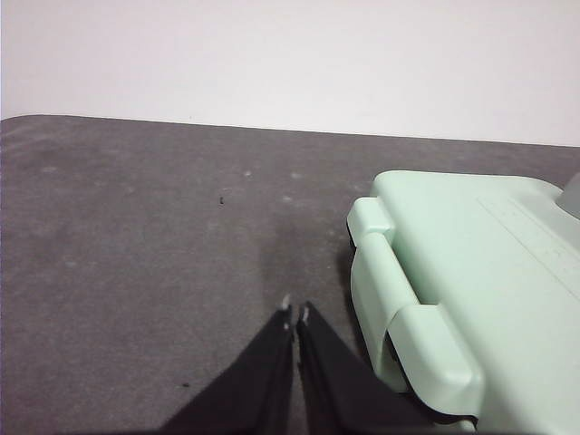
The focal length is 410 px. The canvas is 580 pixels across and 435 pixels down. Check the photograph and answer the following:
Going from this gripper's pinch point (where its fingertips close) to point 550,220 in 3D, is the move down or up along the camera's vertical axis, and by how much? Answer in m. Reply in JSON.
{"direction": "up", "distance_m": 0.025}

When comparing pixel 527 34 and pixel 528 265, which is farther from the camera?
pixel 527 34

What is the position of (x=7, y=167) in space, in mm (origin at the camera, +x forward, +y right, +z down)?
(480, -336, -59)

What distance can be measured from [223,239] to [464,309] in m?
0.245

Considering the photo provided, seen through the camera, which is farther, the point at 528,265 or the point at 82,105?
the point at 82,105

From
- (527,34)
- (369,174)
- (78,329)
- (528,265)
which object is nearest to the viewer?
(528,265)

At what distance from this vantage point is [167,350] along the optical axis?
0.276m

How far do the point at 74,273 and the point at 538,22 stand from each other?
74.8cm

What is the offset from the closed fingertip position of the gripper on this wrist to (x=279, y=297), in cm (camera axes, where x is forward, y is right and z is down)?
(20.0, -1.4, 3.8)

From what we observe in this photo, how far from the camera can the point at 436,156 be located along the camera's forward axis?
661 millimetres

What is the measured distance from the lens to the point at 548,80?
2.344 feet

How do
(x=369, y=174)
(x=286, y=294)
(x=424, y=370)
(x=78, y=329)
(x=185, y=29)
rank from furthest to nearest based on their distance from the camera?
(x=185, y=29) > (x=369, y=174) > (x=286, y=294) > (x=78, y=329) > (x=424, y=370)

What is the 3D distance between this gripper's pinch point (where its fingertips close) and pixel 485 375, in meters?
0.101

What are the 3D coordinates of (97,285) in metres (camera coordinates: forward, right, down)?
(0.323, -0.156, 0.052)

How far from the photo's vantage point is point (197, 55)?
63.4 centimetres

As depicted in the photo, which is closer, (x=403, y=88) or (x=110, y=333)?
(x=110, y=333)

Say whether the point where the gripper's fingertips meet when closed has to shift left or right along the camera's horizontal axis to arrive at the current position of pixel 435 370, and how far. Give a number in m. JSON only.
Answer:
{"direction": "right", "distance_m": 0.062}

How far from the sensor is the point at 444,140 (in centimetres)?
73.4

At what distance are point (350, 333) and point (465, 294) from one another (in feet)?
0.368

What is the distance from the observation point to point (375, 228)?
0.937ft

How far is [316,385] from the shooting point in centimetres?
8.6

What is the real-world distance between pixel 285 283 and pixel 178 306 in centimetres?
8.9

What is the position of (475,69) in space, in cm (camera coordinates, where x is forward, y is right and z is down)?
(69.2, 29.8, -24.9)

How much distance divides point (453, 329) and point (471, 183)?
7.03 inches

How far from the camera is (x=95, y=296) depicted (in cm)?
31.2

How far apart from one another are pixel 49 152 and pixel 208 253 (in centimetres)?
30.4

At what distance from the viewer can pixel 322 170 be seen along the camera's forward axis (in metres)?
0.566
